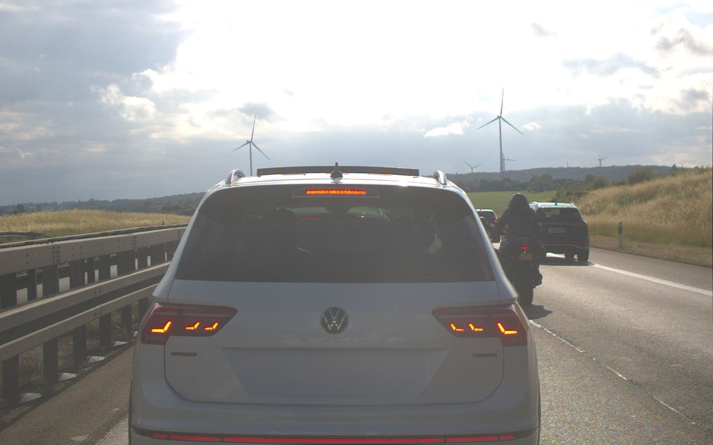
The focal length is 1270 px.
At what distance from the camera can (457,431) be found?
16.3 ft

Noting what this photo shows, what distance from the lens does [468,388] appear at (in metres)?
5.04

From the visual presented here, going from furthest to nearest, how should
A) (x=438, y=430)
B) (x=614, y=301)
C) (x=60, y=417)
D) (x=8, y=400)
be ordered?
1. (x=614, y=301)
2. (x=8, y=400)
3. (x=60, y=417)
4. (x=438, y=430)

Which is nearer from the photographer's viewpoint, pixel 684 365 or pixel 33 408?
pixel 33 408

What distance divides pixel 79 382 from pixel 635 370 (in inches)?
197

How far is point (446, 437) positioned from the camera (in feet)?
17.1

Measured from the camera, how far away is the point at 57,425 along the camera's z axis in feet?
28.9

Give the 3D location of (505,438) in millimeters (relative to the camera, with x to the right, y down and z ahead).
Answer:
(600, 865, 5022)

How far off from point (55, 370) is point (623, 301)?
11.1m

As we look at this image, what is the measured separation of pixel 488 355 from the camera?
505cm

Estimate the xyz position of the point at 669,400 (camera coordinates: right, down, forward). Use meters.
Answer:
(2.45, 1.41, 9.87)

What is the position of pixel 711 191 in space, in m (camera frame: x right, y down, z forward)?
(19.91, -1.45, 70.91)

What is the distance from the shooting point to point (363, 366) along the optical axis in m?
5.12

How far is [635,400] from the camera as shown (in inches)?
384

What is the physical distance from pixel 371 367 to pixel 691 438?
392cm

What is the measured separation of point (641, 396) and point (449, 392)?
5.47 metres

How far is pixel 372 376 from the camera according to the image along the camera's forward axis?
16.5 feet

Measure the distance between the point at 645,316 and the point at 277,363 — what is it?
42.2 ft

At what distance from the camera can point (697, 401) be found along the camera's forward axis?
9741 mm

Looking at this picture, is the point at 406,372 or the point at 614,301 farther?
the point at 614,301

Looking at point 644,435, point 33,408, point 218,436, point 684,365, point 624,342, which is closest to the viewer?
point 218,436

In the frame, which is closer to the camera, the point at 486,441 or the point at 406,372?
the point at 486,441

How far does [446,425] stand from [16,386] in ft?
19.9
